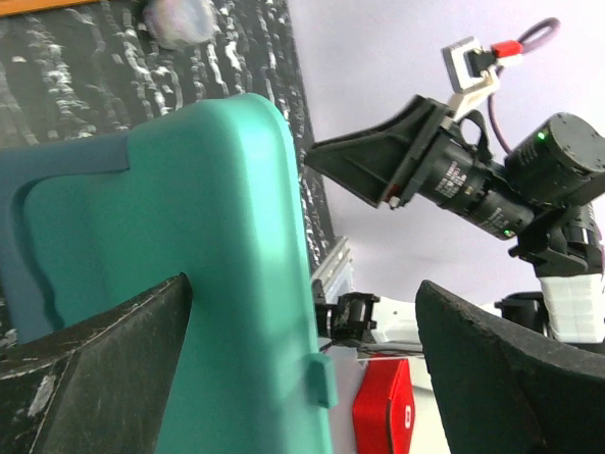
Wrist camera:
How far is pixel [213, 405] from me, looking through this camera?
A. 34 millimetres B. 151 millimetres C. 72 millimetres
B. 151 millimetres

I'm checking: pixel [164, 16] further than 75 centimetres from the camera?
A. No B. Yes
A. No

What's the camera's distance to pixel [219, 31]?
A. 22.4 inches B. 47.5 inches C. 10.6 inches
A. 22.4 inches

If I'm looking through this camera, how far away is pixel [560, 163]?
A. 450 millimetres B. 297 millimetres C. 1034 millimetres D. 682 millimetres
B. 297 millimetres

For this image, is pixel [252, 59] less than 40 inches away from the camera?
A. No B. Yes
B. Yes

